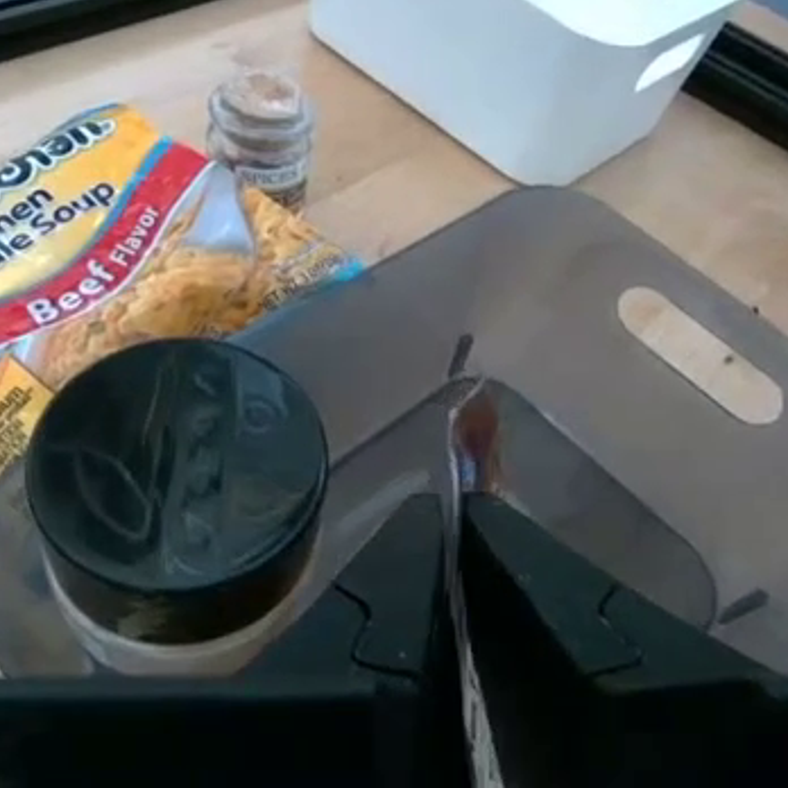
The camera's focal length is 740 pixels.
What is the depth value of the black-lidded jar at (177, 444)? It's 4.2 inches away.
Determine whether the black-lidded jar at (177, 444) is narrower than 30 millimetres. no
